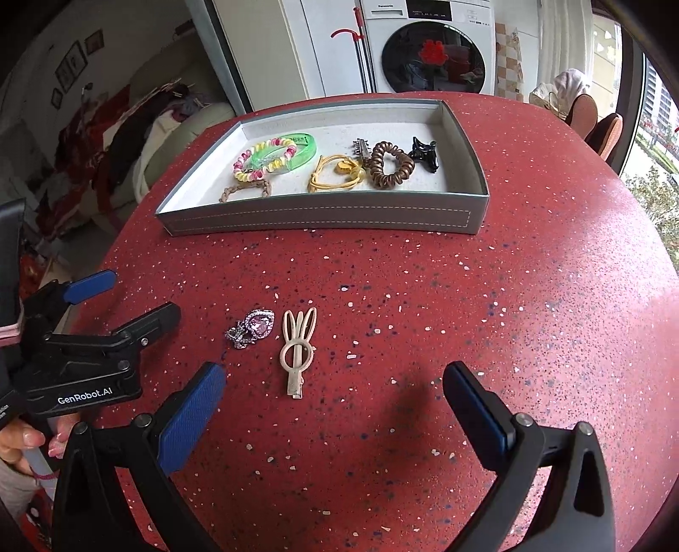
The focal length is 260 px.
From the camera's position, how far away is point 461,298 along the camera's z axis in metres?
0.145

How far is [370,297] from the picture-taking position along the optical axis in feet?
0.520

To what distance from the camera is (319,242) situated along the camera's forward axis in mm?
191

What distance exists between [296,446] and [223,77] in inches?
50.62

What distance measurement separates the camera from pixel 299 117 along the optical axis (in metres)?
0.302

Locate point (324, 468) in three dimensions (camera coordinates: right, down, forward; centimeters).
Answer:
(-0.4, 9.0, 11.0)

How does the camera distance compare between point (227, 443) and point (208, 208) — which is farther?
point (208, 208)

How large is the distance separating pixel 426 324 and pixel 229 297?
0.135m

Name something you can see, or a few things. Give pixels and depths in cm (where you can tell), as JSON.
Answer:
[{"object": "beige rabbit-shaped hair clip", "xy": [297, 353], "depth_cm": 14.3}, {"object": "yellow tie", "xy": [335, 174]}, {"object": "grey tray", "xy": [323, 219], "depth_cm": 18.7}, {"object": "pink gem brooch", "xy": [253, 327], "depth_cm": 14.9}, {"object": "red speckled table", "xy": [509, 297], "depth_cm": 13.7}, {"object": "brown coil tie", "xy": [391, 166]}]

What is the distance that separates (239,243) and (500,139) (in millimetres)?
330

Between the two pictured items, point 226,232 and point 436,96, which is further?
point 436,96

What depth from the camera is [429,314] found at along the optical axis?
0.144 meters

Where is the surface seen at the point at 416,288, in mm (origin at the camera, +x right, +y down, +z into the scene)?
(52, -1, 155)

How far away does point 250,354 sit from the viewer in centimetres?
15.3

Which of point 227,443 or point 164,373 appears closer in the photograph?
point 227,443

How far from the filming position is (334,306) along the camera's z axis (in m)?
0.160

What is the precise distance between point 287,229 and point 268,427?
0.479 ft

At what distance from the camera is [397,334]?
0.142 m
